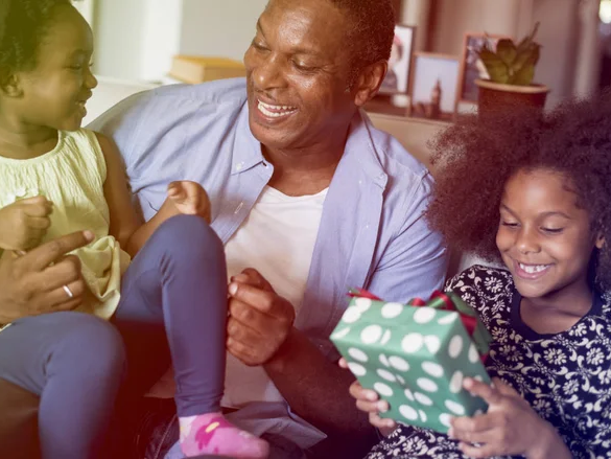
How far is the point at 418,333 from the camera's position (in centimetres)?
110

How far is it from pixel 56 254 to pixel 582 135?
0.89 meters

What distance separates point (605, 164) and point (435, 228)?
1.21 feet

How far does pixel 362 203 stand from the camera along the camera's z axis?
1730mm

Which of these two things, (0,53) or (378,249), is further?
(378,249)

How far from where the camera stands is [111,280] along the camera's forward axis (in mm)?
1474

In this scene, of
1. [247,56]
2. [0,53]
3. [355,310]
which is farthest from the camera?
[247,56]

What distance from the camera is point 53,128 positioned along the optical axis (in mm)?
1537

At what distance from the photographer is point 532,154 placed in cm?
152

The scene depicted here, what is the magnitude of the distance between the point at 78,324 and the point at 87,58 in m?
0.51

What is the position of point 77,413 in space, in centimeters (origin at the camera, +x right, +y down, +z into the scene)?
(-32, 26, 124)

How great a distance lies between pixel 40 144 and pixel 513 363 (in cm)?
91

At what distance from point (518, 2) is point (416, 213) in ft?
8.44

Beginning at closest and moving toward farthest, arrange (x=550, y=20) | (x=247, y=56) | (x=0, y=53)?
(x=0, y=53), (x=247, y=56), (x=550, y=20)

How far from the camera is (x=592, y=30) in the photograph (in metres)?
4.02

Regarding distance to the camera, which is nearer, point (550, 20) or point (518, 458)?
point (518, 458)

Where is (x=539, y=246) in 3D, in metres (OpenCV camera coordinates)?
(0.38, 0.03, 1.41)

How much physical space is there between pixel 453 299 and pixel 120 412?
658mm

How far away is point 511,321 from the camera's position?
1.55 m

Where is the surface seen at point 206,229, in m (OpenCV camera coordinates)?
(-0.16, 0.00, 1.37)

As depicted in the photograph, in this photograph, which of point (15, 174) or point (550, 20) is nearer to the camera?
point (15, 174)

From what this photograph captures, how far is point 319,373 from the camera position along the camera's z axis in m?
1.59

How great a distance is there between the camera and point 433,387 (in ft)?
3.72
